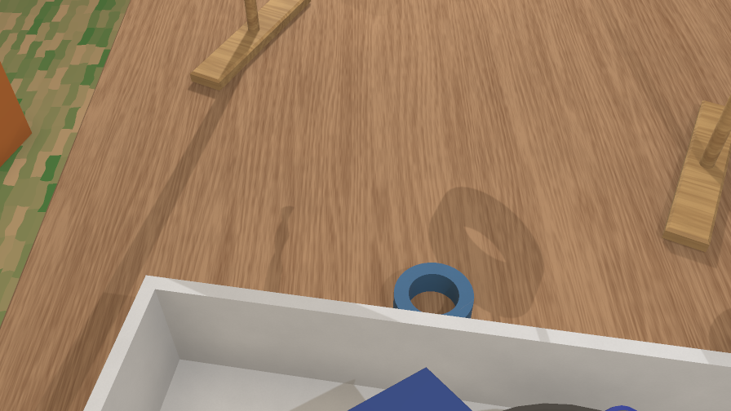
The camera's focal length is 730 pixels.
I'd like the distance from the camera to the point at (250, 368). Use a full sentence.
The distance from the camera to the point at (250, 368) comes out to 17.3 inches.

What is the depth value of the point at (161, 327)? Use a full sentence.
The depth of the point at (161, 327) is 16.1 inches.

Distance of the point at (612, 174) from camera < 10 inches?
No

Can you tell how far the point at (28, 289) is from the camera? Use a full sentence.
The camera is separated from the point at (28, 289) by 19.2 inches.

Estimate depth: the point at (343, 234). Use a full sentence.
Along the camera's viewing axis, the point at (343, 234) is 20.5 inches out.

